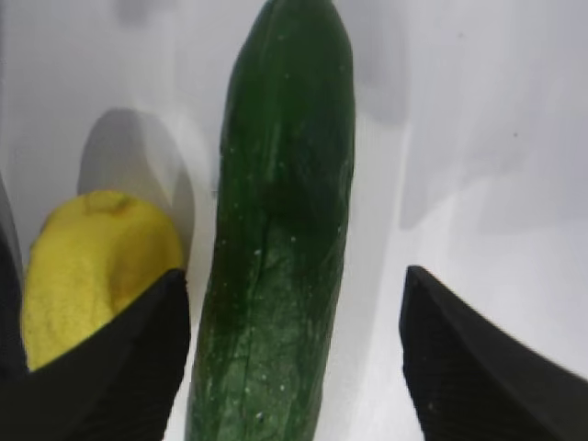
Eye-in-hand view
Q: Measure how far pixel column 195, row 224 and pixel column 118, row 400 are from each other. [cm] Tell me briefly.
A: 10.0 cm
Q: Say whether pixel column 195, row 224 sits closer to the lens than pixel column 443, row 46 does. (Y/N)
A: N.
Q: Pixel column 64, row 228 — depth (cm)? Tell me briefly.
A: 14.4 cm or so.
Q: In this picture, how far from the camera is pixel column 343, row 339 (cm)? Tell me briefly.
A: 17.3 cm from the camera.
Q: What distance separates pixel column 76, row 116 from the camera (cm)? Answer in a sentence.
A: That's 17.1 cm.
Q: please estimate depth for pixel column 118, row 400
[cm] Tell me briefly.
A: 7.5 cm.
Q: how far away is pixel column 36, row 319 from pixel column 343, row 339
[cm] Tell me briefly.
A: Around 10.6 cm.
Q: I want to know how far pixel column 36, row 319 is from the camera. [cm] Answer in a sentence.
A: It's roughly 14.5 cm from the lens.
